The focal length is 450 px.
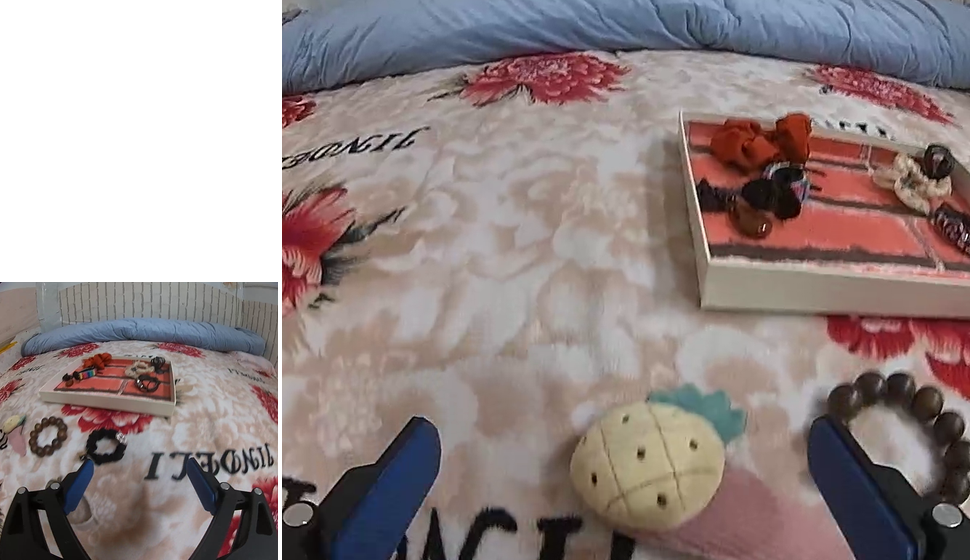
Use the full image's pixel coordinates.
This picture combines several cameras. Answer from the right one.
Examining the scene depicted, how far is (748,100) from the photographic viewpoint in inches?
21.33

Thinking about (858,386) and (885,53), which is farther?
(885,53)

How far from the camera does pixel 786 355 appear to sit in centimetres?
23.7

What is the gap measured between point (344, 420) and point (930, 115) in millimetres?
840

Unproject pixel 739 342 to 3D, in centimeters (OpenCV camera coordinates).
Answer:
(6.3, 3.4, 24.4)

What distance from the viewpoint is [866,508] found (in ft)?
0.243

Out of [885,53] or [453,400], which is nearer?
[453,400]

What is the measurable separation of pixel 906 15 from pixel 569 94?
808 mm

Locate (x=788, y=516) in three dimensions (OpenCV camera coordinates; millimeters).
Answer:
(65, 94, 153)

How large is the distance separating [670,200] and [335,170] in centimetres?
36.0

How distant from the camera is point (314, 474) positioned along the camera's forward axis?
0.553ft

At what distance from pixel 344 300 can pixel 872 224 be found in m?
0.406

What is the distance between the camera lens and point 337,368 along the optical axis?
0.218 metres

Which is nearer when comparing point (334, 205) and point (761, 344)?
point (761, 344)

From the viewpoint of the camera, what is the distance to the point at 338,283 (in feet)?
0.883

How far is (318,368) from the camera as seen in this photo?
0.217 metres

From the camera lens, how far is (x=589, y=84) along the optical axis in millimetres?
590
